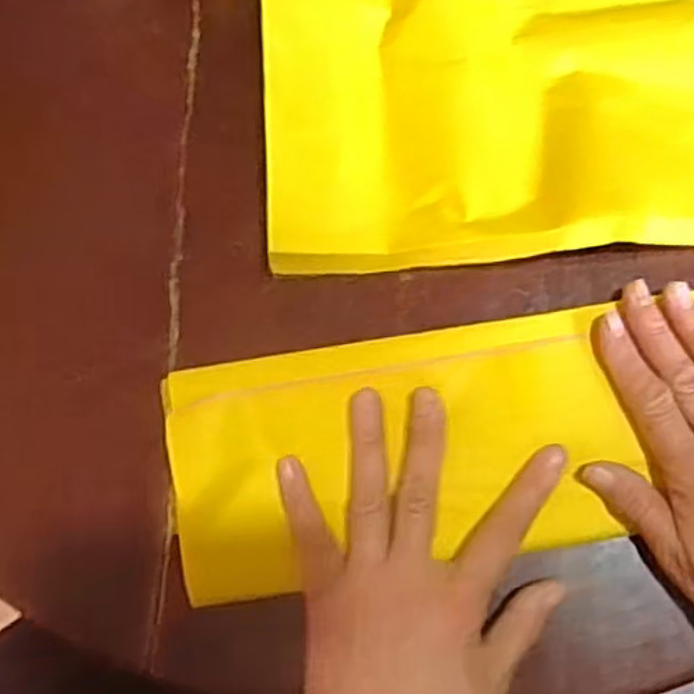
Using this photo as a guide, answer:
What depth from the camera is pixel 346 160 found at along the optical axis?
0.411 metres

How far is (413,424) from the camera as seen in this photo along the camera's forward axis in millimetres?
395

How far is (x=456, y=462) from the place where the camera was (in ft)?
1.309

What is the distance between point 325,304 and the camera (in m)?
0.431

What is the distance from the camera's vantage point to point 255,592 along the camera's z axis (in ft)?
1.281

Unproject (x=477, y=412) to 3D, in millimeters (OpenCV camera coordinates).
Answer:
(67, 33, 405)

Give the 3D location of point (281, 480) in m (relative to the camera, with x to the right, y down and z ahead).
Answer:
(-0.030, 0.065, 0.394)

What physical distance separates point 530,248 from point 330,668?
8.56 inches

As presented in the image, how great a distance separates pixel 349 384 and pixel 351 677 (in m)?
0.139

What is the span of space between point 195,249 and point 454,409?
0.160 m

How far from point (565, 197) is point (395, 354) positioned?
115mm

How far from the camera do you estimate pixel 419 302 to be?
0.426m

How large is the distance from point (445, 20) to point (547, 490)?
0.244 m

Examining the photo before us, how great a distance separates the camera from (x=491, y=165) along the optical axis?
402mm

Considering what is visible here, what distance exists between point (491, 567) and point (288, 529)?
9.9 centimetres

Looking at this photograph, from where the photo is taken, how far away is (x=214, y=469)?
1.301 feet

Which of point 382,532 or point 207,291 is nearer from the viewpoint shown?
point 382,532

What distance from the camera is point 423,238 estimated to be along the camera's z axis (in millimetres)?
405

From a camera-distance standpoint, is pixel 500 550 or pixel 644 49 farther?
pixel 644 49

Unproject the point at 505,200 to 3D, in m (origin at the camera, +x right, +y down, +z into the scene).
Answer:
(0.079, -0.072, 0.398)
